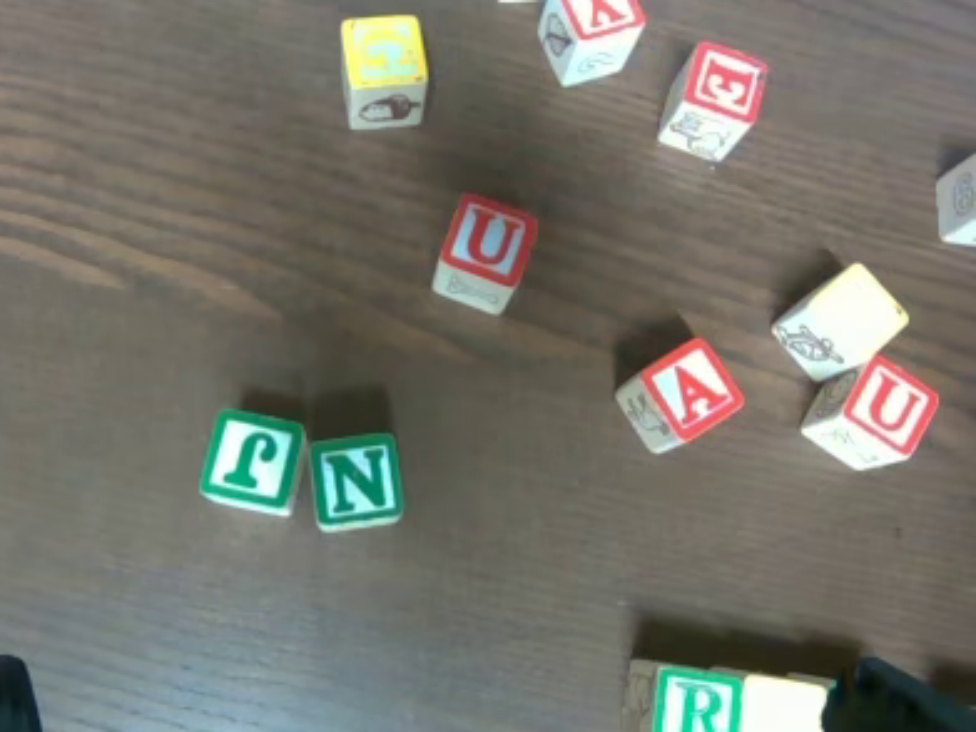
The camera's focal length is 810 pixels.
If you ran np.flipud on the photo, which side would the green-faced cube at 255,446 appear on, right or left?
Left.
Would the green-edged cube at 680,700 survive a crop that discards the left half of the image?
Yes.
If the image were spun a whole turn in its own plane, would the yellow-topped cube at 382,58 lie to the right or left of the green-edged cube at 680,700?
Left.
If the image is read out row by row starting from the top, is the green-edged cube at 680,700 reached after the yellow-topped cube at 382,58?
Yes.
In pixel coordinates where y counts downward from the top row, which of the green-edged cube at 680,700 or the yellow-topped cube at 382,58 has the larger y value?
The green-edged cube.
